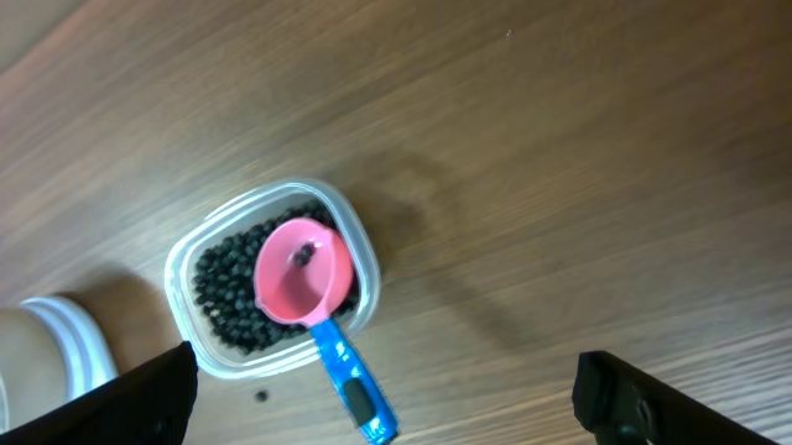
Move the end effector until it points at the scoop handle — how far in each direction, sideways and vertical, in m?
Answer:
left by 0.023 metres and down by 0.108 metres
how much distance between gripper fingers and the bowl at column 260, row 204
Measure in m.
Answer:
0.213 metres
how far left-right is the blue-handled pink plastic scoop relative to the hand
Measure in m.
Answer:
left by 0.069 metres
How far ahead along the tool axis is the scoop handle from the TCP, in m?
Answer:
0.100 metres
